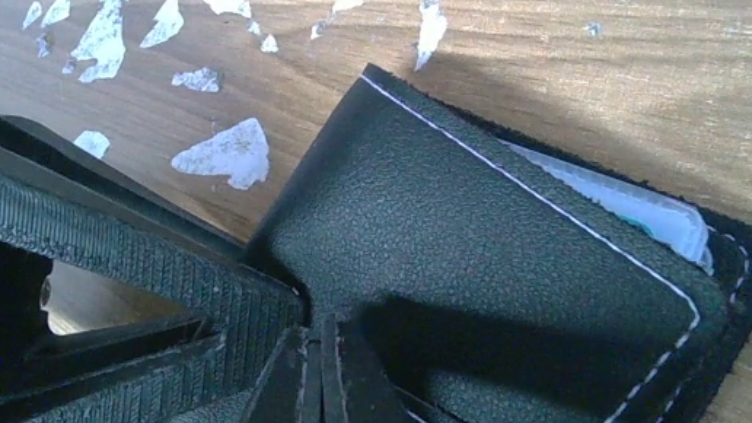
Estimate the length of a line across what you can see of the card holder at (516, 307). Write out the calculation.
Physical span ≈ 7.5 cm
Opposite edges: (309, 151), (714, 390)
Span in pixels = sqrt((714 - 309)^2 + (390 - 151)^2) = 470 px
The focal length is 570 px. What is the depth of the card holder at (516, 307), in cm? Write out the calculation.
Depth = focal length * physical span / span in pixels = 570 * 7.5 / 470 = 9.1 cm
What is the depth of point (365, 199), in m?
0.100
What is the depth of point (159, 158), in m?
0.162
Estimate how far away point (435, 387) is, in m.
0.089
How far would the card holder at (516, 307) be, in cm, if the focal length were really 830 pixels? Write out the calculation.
Depth = focal length * physical span / span in pixels = 830 * 7.5 / 470 = 13.2 cm
